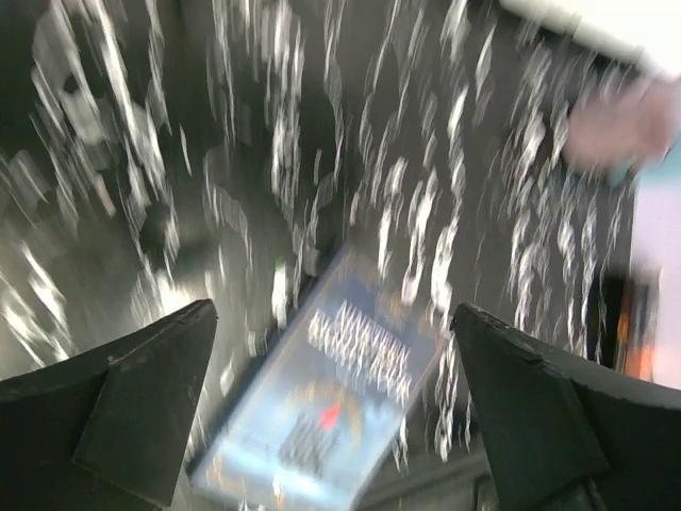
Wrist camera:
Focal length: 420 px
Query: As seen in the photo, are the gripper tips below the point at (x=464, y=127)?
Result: Yes.
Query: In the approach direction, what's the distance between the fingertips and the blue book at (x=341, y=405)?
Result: 5.0 centimetres.
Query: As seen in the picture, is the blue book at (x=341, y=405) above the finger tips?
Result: No.
